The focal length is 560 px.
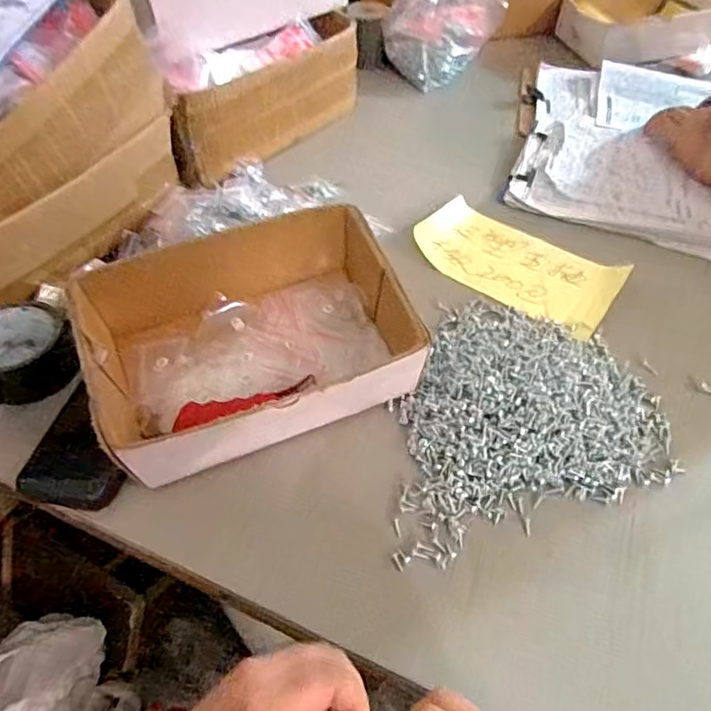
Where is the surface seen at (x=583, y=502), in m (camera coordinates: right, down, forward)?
(0.189, 0.122, 0.445)

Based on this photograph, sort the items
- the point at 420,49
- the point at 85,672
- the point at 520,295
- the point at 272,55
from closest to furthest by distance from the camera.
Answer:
1. the point at 520,295
2. the point at 85,672
3. the point at 272,55
4. the point at 420,49

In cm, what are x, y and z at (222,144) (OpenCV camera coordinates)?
(-17.2, -27.5, 76.1)

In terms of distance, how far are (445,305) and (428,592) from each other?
31.2 cm

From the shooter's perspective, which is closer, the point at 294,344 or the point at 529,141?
the point at 294,344

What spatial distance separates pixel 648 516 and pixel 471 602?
6.54 inches

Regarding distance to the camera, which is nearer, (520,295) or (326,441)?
(326,441)

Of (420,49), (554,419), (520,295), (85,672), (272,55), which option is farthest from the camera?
(420,49)

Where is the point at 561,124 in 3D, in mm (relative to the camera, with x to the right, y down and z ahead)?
(309, -342, 836)

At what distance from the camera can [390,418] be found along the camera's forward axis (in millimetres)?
507

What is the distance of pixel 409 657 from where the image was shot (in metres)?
0.376

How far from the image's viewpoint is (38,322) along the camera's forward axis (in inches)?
23.71

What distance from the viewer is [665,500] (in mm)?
443

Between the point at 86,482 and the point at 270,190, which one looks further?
the point at 270,190

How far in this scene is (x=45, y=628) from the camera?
0.697 meters

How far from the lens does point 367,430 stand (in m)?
0.496

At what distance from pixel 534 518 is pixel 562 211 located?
1.447 feet

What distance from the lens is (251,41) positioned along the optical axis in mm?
803

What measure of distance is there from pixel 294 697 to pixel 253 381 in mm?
288

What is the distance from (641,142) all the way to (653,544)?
0.617 meters

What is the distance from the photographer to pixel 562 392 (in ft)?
1.581

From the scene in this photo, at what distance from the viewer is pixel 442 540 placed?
0.426m

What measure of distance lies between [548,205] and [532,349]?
11.34 inches
